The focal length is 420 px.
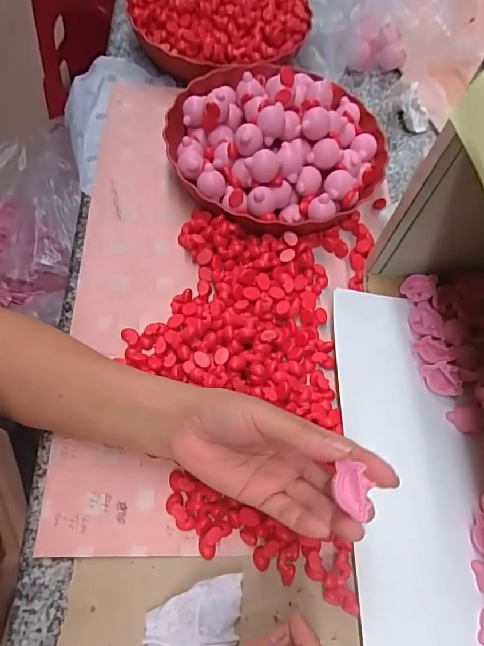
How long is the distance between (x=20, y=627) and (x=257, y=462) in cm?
21.0

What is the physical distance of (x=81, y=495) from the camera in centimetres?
32.3

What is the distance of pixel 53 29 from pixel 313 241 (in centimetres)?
150.0

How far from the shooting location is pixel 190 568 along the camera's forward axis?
0.305m

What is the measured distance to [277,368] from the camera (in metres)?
0.376

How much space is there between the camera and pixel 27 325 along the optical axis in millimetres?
340

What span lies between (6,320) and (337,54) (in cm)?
53.7

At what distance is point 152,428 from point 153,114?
43.4 cm

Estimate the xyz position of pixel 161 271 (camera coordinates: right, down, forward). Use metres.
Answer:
(-0.083, -0.049, 0.438)

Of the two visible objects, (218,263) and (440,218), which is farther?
(218,263)

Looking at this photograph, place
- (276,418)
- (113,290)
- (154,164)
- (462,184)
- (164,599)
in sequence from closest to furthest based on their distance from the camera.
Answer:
(276,418) < (164,599) < (462,184) < (113,290) < (154,164)

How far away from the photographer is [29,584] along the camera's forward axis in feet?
0.943

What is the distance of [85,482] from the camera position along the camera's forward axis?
0.329 m

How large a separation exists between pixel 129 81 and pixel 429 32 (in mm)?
409

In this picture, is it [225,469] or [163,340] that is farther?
[163,340]

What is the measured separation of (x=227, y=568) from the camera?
0.308 metres

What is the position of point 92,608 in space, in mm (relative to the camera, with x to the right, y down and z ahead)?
(-112, 213, 283)

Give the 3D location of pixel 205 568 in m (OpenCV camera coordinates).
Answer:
(-0.029, 0.194, 0.306)

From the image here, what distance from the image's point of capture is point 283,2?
0.588 metres

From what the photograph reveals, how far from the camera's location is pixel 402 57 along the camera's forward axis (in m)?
0.625

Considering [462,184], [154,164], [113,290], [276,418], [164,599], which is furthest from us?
[154,164]

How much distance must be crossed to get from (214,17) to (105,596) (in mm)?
645

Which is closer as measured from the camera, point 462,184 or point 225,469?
point 225,469
